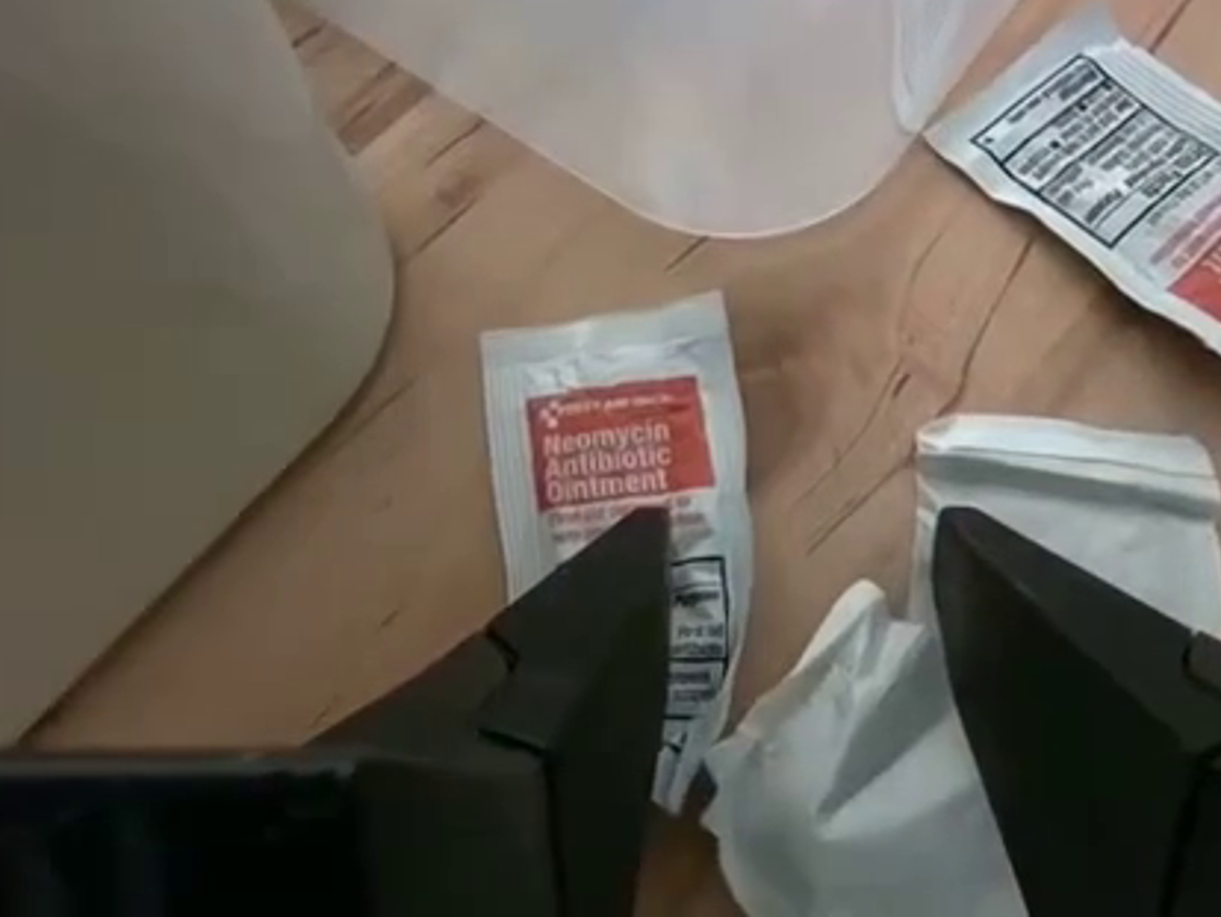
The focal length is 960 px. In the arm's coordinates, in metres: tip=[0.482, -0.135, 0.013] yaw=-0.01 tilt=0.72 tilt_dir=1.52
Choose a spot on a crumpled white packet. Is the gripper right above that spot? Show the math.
Crumpled white packet: at (836, 744)
Where the gripper would land: (806, 561)
Gap right in the picture ≈ 0.002 m
Gap up in the picture ≈ -0.020 m
Picture right, in the arm's axes = (cos(yaw), sin(yaw)) = (cos(-0.01), sin(-0.01)) = (1.000, -0.010)
Picture up, in the arm's axes = (-sin(yaw), cos(yaw)) = (0.010, 1.000)
Move = gap right × picture right + gap up × picture up = 0.002 × (1.000, -0.010) + (-0.020) × (0.010, 1.000) = (0.002, -0.020) m
Goal = tip + move = (0.482, -0.135) + (0.002, -0.020) = (0.484, -0.155) m
Distance to move = √(0.002² + (-0.020)²) = 0.02010 m
Lined up (within 0.02 m)? 0.02010 ≥ 0.02, so no
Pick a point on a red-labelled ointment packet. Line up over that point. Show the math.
Red-labelled ointment packet: at (617, 458)
Where the gripper would land: (806, 561)
Gap right in the picture ≈ -0.022 m
Gap up in the picture ≈ 0.012 m
Picture right, in the arm's axes = (cos(yaw), sin(yaw)) = (cos(-0.01), sin(-0.01)) = (1.000, -0.010)
Picture up, in the arm's axes = (-sin(yaw), cos(yaw)) = (0.010, 1.000)
Move = gap right × picture right + gap up × picture up = -0.022 × (1.000, -0.010) + 0.012 × (0.010, 1.000) = (-0.022, 0.012) m
Goal = tip + move = (0.482, -0.135) + (-0.022, 0.012) = (0.460, -0.123) m
Distance to move = √((-0.022)² + 0.012²) = 0.025 m
Already lined up (within 0.02 m)? 0.025 ≥ 0.02, so no
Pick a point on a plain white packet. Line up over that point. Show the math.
Plain white packet: at (1066, 487)
Where the gripper would land: (806, 561)
Gap right in the picture ≈ 0.030 m
Gap up in the picture ≈ 0.007 m
Picture right, in the arm's axes = (cos(yaw), sin(yaw)) = (cos(-0.01), sin(-0.01)) = (1.000, -0.010)
Picture up, in the arm's axes = (-sin(yaw), cos(yaw)) = (0.010, 1.000)
Move = gap right × picture right + gap up × picture up = 0.030 × (1.000, -0.010) + 0.007 × (0.010, 1.000) = (0.030, 0.007) m
Goal = tip + move = (0.482, -0.135) + (0.030, 0.007) = (0.512, -0.128) m
Distance to move = √(0.030² + 0.007²) = 0.031 m
Already lined up (within 0.02 m)? 0.031 ≥ 0.02, so no
